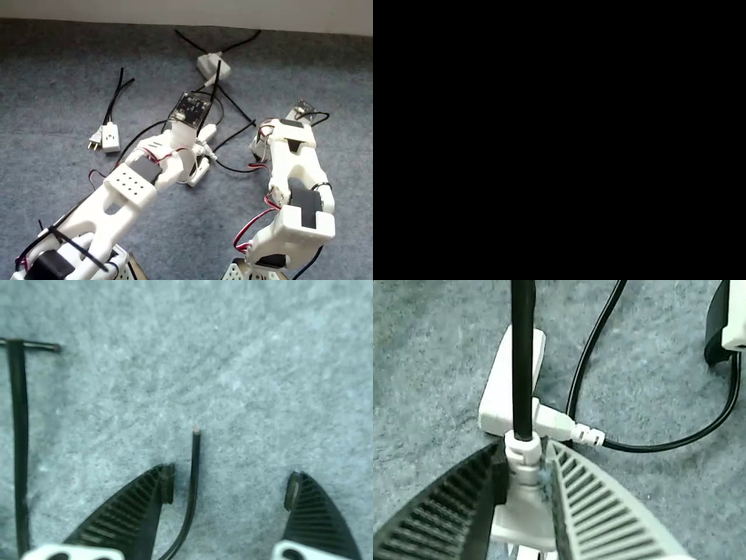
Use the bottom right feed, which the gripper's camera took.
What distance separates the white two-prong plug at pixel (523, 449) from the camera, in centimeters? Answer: about 11.9cm
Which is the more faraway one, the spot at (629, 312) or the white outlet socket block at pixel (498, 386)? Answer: the spot at (629, 312)
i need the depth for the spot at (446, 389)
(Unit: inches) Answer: about 8.1in
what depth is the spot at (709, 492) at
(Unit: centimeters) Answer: about 20.8cm
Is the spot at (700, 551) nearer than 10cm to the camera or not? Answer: no
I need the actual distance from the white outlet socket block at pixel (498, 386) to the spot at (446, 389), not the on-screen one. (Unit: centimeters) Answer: about 4.2cm
